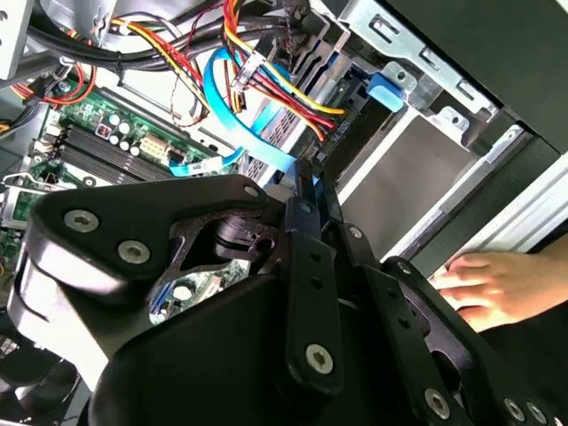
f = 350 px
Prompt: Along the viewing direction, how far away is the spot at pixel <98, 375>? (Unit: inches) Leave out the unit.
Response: 2.6

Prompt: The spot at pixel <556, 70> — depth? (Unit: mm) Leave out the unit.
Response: 140

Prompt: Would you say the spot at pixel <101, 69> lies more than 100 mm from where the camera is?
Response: yes

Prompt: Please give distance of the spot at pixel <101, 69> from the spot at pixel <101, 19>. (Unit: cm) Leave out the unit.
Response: 6.5

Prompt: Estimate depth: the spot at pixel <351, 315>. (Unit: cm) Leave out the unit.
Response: 9.0

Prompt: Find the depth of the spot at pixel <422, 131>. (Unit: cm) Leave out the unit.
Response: 25.1

